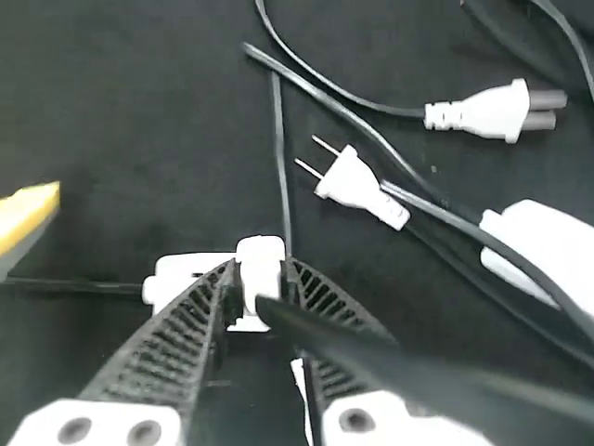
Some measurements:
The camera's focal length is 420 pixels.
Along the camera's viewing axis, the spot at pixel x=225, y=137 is 20.2 cm out.
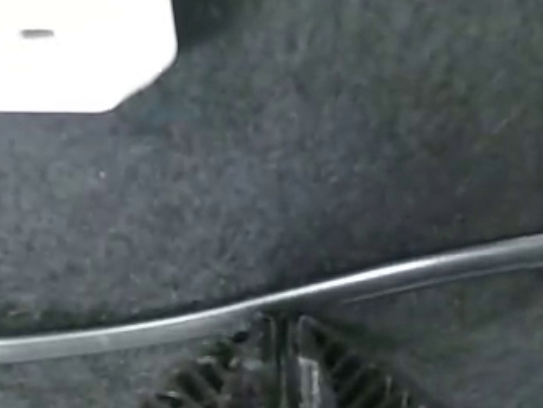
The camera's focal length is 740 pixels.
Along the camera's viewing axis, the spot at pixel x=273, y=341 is 12.0 cm out.
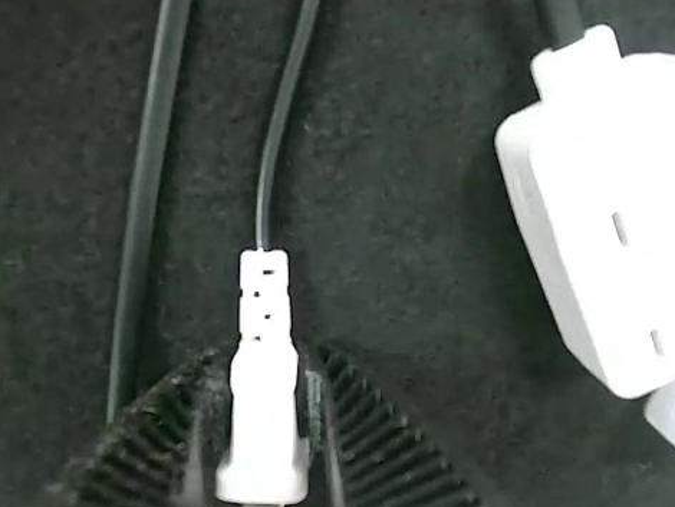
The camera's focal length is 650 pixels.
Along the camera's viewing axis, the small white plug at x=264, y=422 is 11.0 cm out.
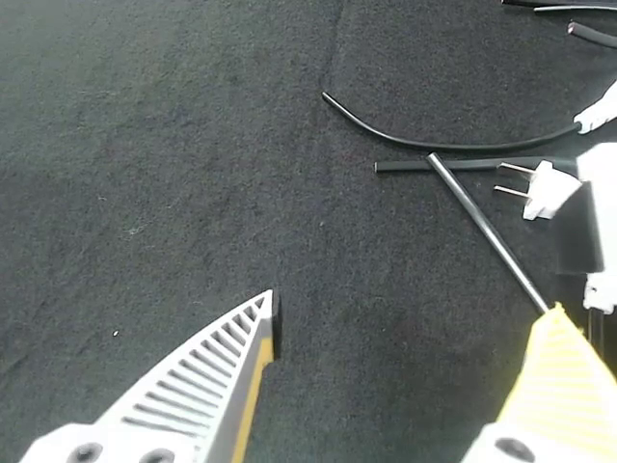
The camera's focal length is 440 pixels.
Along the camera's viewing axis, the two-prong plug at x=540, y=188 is 18.7 cm out.
